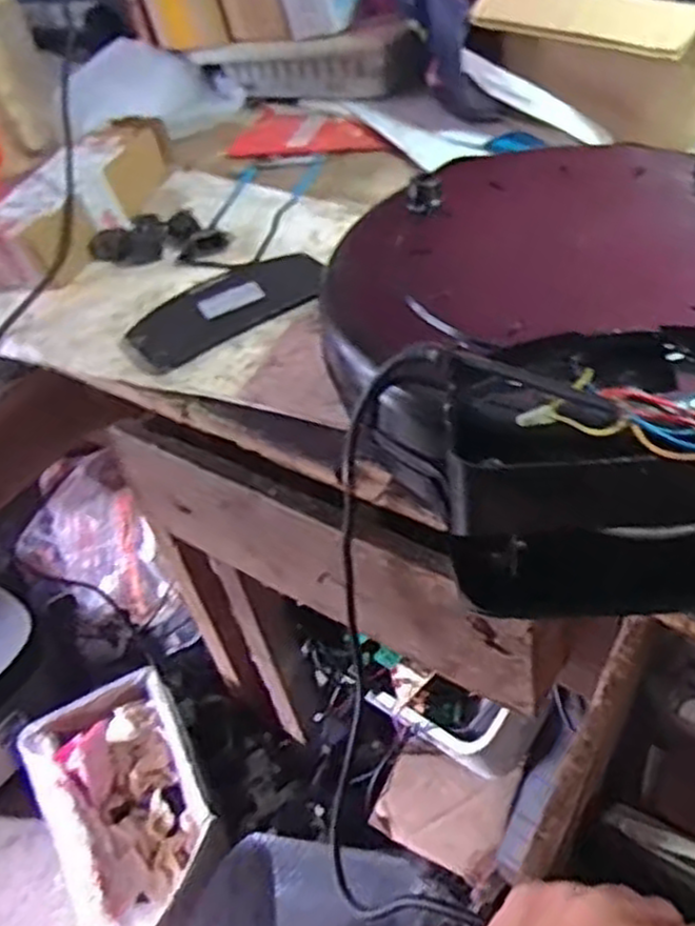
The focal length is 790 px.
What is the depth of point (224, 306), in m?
0.65
